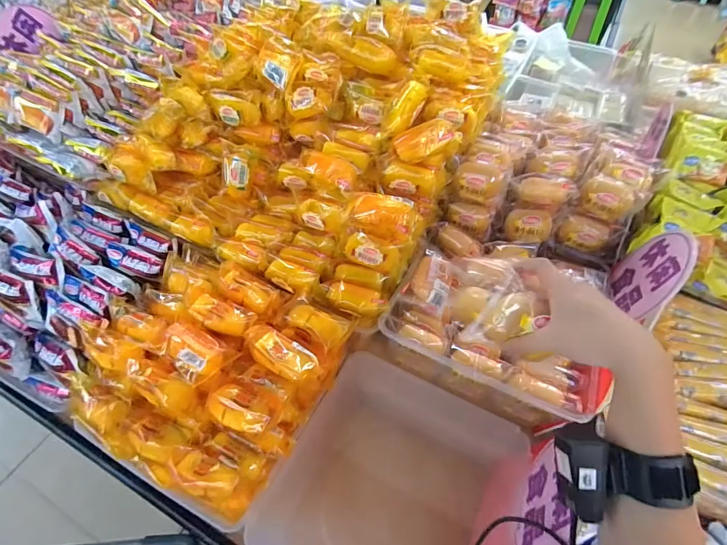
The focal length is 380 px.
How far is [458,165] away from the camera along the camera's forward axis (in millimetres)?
597

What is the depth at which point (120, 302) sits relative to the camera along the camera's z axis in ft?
1.771

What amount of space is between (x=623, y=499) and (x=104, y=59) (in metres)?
1.066

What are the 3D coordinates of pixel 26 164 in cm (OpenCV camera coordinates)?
(-69.0, -22.0, 77.6)

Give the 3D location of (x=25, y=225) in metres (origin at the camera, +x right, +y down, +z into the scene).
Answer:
(-0.557, -0.078, 0.626)

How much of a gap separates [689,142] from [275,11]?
829 mm

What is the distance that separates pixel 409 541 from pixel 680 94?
116.0 cm

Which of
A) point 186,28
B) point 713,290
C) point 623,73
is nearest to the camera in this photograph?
point 713,290

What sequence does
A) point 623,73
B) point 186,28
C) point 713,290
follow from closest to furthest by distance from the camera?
point 713,290, point 186,28, point 623,73

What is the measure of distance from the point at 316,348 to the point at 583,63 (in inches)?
56.42

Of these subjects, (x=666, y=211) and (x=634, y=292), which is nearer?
(x=634, y=292)

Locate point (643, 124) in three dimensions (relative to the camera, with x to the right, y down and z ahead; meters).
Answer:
(0.592, -0.313, 0.803)

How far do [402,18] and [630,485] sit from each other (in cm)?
68.4

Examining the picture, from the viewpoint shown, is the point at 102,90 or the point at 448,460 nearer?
the point at 448,460

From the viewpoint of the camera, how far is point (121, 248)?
0.592 m

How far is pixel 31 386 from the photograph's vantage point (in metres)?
0.586

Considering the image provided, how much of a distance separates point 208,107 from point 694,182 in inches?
32.62

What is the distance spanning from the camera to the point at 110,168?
658 millimetres

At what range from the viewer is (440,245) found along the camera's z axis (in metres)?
0.620

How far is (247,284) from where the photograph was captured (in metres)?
0.510

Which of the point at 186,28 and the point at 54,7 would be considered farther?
the point at 54,7

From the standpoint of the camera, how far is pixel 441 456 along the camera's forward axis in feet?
2.152

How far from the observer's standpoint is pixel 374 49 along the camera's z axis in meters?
0.604
